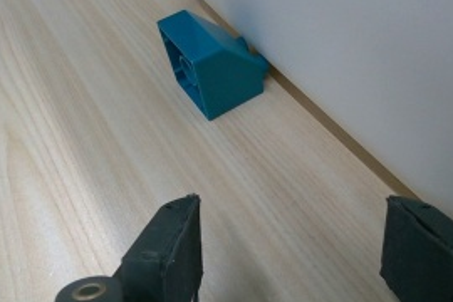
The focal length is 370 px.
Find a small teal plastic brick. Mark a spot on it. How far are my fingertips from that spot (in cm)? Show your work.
Where the fingertips would meet: at (289, 225), depth ≈ 11.2 cm
Small teal plastic brick: at (218, 71), depth ≈ 14.3 cm
Ahead = object depth − fingertip depth = 14.3 − 11.2 = 3.1 cm
Right of the fingertips ≈ -2.5 cm
Down from the fingertips ≈ -5.8 cm
Distance = √(ahead² + right² + down²) = √(3.1² + (-2.5)² + (-5.8)²) = 7.0 cm
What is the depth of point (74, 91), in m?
0.174
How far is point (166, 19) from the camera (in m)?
0.146
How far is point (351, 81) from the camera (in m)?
0.117
